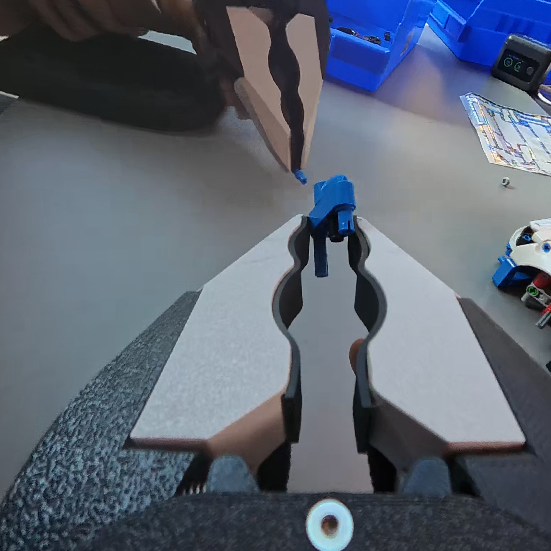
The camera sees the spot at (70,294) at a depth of 21 cm.
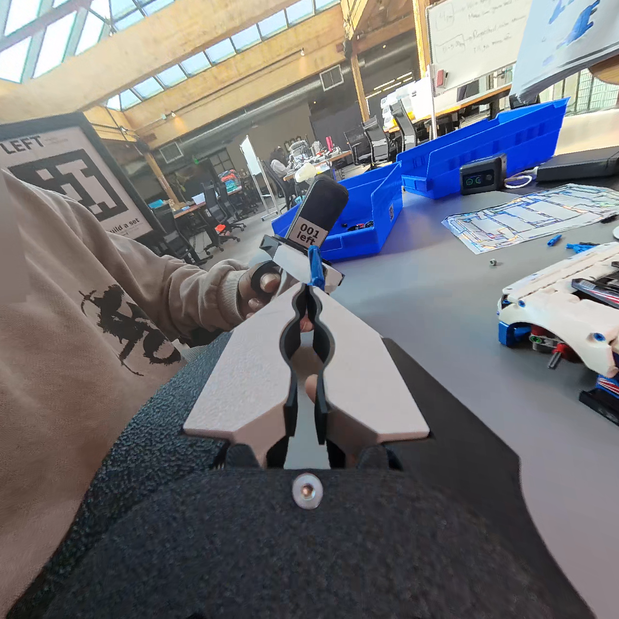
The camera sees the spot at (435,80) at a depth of 234 cm.
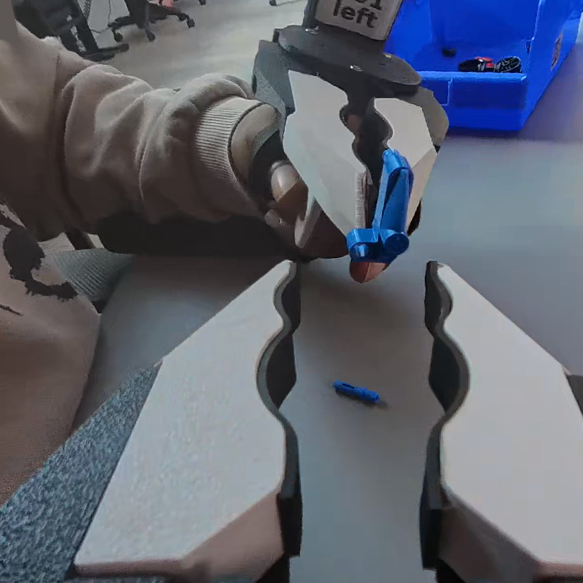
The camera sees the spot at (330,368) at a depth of 26 cm.
